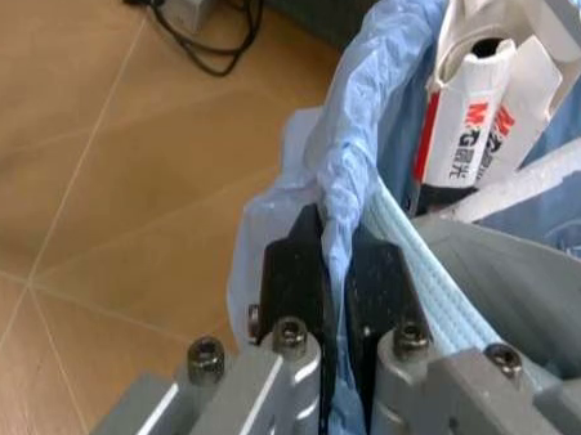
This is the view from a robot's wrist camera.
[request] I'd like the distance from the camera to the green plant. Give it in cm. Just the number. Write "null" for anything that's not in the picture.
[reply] null
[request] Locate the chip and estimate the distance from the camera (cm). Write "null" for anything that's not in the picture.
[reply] null
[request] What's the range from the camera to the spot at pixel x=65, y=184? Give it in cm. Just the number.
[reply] 56.3
